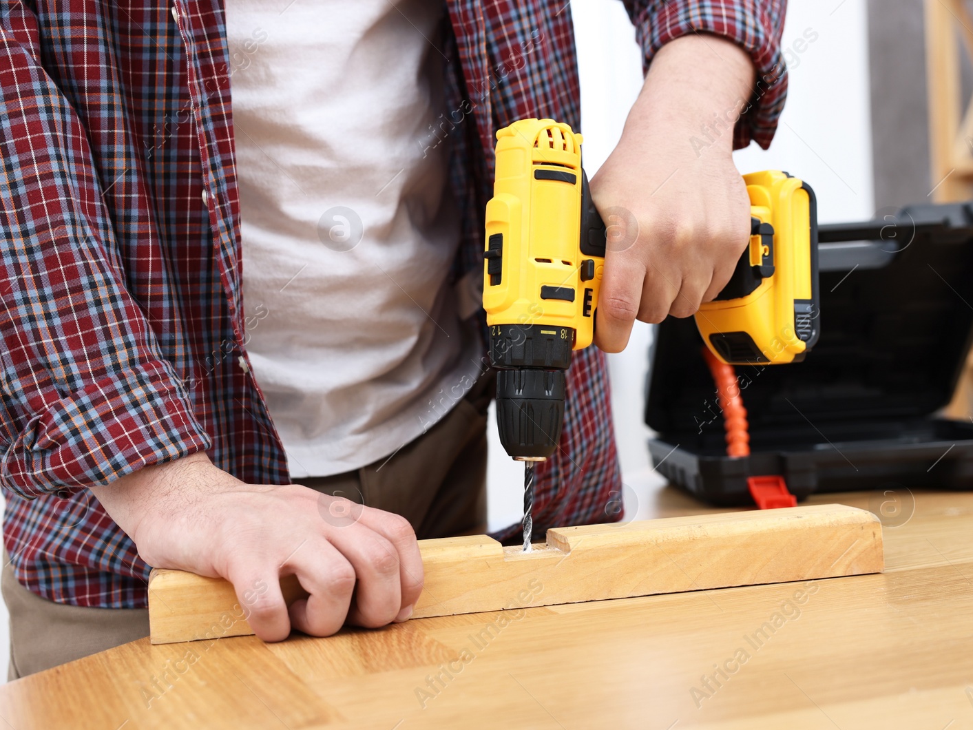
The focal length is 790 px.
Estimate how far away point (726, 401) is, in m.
1.031
